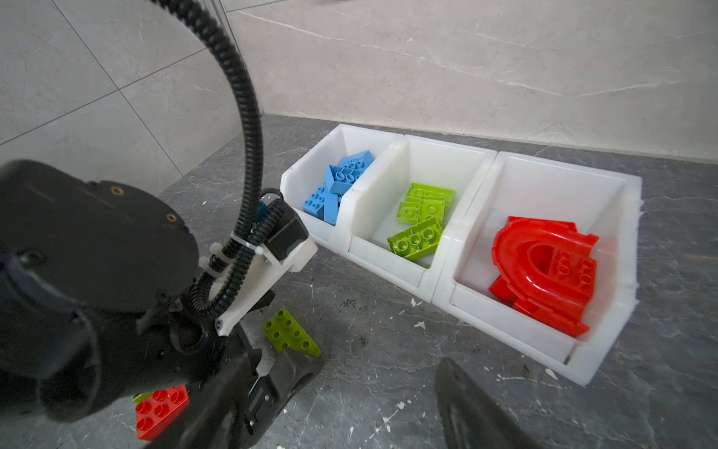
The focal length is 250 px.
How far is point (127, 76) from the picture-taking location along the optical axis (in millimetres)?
535

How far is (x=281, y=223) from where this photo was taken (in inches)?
6.88

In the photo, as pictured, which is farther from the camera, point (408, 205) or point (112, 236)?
point (408, 205)

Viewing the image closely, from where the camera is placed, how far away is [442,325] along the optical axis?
26.1cm

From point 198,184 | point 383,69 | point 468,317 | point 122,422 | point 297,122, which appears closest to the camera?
point 468,317

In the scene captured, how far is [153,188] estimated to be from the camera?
62.6cm

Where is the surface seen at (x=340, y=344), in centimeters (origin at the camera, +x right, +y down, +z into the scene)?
(-0.3, 12.1, 27.0)

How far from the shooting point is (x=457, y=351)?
0.24 meters

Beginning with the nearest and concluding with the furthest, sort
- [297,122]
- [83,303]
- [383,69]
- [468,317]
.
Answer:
1. [83,303]
2. [468,317]
3. [383,69]
4. [297,122]

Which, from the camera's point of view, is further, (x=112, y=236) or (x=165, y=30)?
(x=165, y=30)

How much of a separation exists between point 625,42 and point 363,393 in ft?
1.66

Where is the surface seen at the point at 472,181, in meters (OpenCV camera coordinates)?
(0.142, -0.043, 0.274)

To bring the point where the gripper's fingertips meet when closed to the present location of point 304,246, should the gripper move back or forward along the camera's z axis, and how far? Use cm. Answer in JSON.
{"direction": "forward", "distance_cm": 9.8}

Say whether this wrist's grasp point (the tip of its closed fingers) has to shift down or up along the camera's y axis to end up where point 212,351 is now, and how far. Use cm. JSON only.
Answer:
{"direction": "down", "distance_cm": 3.0}

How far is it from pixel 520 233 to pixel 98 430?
0.48 m

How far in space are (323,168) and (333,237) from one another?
14.1cm

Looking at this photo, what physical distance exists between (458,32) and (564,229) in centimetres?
33.5

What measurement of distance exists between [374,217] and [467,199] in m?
0.12

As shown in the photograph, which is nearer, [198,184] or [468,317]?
[468,317]

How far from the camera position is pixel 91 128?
20.07 inches

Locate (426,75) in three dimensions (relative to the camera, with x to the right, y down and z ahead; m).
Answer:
(0.157, -0.261, 0.469)

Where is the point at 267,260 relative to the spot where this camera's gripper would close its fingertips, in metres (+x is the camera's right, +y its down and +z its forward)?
(-0.053, -0.026, 0.086)

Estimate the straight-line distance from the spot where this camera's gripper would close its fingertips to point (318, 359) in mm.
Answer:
148

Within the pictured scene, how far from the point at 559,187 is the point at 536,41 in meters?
0.23

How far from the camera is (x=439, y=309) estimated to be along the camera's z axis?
0.891ft

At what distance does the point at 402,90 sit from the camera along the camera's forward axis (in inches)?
20.13

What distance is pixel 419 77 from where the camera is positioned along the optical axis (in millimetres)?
479
